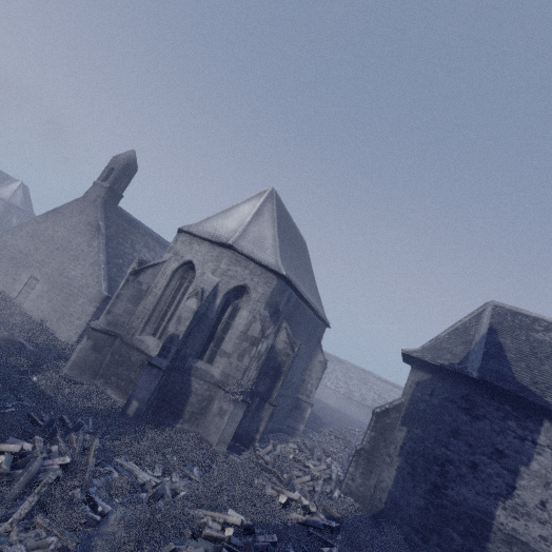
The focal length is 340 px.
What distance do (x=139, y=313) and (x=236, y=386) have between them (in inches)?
202

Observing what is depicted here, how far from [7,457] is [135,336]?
24.2ft

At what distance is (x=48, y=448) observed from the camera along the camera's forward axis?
7.68 metres

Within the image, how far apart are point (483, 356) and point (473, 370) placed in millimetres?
1246

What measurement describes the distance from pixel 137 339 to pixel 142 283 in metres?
2.33

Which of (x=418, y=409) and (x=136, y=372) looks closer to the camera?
(x=136, y=372)

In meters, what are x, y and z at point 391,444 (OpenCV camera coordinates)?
(5.41, 7.81, 15.79)

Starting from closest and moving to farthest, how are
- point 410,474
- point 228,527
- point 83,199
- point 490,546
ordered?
1. point 228,527
2. point 490,546
3. point 410,474
4. point 83,199

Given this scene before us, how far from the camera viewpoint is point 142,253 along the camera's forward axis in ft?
86.7

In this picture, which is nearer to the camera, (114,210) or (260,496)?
(260,496)

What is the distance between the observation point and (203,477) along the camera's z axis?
35.9 feet

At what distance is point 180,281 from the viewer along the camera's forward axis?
15.2m

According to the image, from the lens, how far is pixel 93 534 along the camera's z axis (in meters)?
6.82

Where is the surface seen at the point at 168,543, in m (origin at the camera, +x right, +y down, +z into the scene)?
(-2.19, 5.45, 7.25)

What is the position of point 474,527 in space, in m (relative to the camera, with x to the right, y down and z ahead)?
(7.26, 9.14, 12.32)

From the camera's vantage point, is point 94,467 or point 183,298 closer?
point 94,467

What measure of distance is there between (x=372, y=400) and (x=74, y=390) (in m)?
59.8

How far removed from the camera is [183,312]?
12.9 metres

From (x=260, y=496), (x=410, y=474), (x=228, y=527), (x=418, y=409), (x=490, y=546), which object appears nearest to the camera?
(x=228, y=527)

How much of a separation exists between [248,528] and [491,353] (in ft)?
39.9

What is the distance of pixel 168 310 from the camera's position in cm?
1487

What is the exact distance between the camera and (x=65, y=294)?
21.2m

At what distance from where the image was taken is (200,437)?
1354 cm
